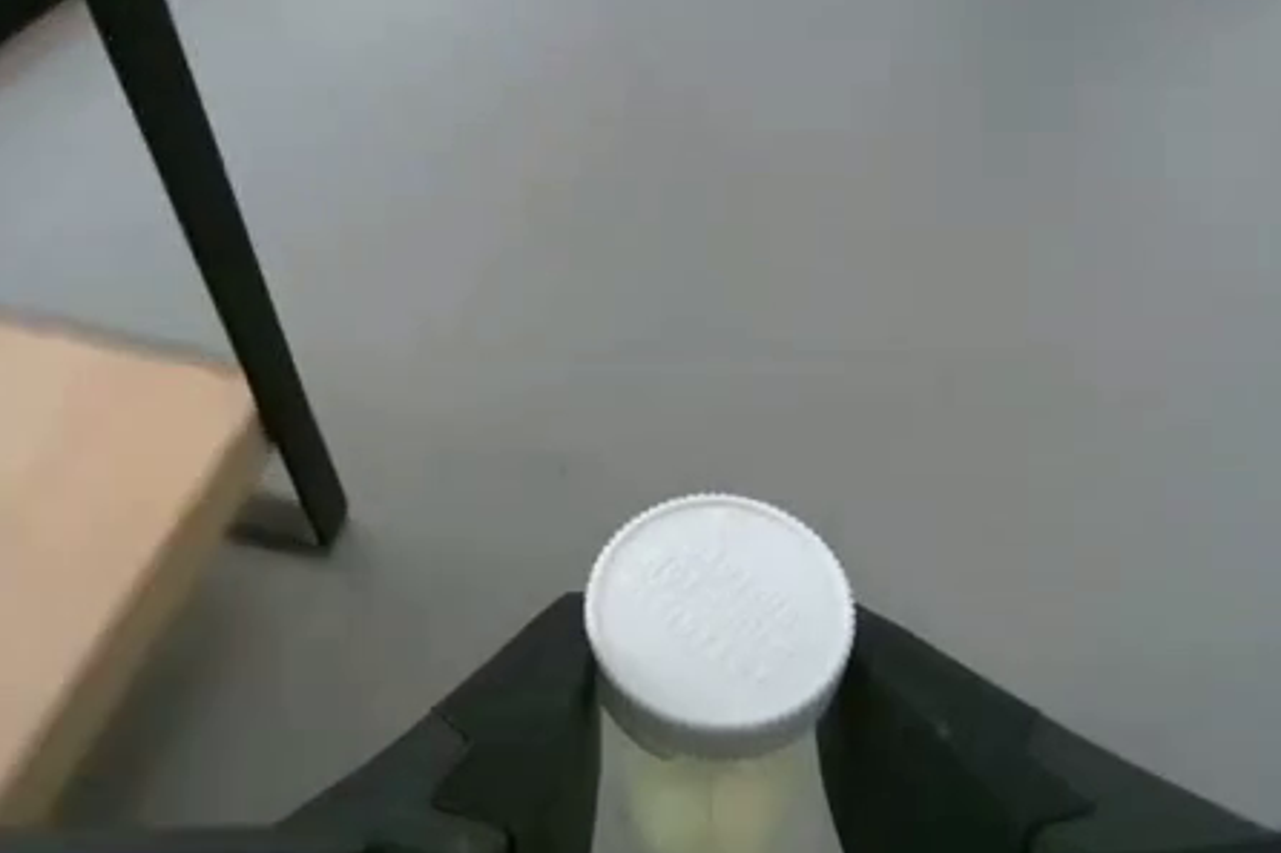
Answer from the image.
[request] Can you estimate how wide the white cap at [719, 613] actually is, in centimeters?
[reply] 2.6
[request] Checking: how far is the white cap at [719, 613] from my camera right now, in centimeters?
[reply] 9.4
